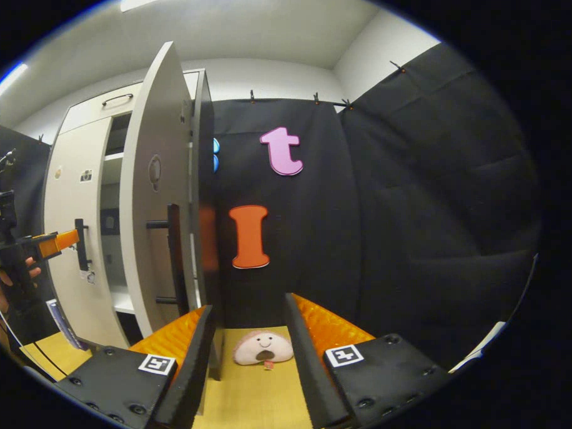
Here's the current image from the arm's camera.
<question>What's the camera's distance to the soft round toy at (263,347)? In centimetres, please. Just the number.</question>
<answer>41.2</answer>
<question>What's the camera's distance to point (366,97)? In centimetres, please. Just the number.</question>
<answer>67.7</answer>
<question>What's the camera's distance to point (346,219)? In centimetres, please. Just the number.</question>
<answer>73.8</answer>
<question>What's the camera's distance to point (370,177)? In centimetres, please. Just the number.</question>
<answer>72.0</answer>
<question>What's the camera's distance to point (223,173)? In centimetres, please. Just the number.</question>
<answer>65.2</answer>
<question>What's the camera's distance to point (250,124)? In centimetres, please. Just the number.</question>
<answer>69.2</answer>
